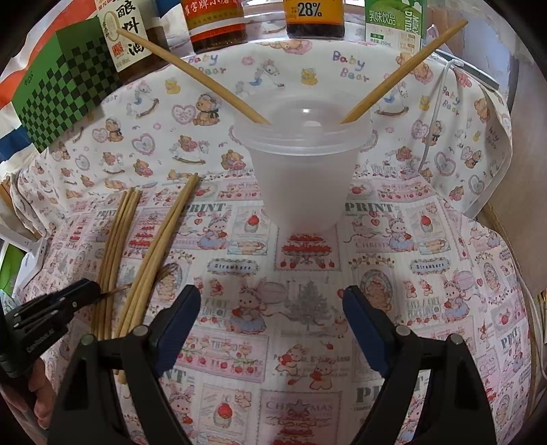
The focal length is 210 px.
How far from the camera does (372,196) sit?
19.8 cm

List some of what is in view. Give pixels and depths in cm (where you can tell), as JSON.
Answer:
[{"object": "loose chopsticks", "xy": [150, 253], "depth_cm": 17.9}, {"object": "white cable", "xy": [434, 116]}, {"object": "frosted plastic cup", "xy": [303, 164], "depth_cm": 11.3}, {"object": "green checkered box", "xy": [65, 85]}, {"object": "green drink carton", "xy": [392, 20]}]

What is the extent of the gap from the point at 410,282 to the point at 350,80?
18.3 cm

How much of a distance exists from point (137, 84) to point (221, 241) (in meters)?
0.19

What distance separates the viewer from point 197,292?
0.355ft

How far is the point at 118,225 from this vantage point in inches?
8.42

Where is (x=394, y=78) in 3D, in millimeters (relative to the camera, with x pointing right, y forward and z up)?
(73, 84, 91)

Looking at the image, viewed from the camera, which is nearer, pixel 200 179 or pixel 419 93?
pixel 419 93

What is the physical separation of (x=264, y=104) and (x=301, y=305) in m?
0.18

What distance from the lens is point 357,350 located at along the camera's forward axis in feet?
0.39

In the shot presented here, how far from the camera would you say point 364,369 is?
0.11 metres

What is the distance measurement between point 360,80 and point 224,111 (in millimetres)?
137

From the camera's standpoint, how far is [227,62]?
0.455 feet

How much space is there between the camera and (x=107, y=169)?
0.23 m

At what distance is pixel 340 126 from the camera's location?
0.326ft

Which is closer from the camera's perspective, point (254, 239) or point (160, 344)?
point (160, 344)

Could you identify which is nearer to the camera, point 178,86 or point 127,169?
point 178,86

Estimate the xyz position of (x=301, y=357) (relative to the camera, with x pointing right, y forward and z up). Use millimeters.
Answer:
(19, 121, -85)
